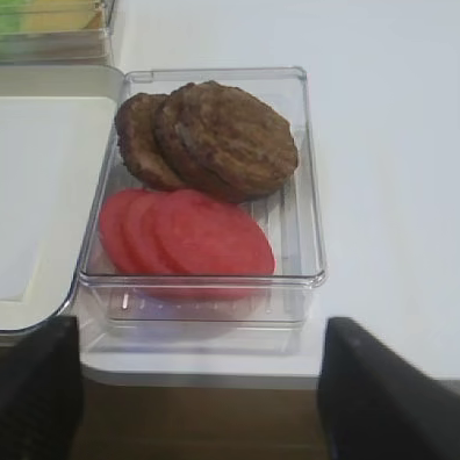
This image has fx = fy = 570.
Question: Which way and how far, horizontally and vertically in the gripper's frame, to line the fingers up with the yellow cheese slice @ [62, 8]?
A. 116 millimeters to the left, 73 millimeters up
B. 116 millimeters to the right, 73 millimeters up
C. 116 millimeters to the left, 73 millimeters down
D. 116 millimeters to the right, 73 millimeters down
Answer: A.

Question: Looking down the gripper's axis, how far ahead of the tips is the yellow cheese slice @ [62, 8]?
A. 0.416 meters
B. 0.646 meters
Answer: A.

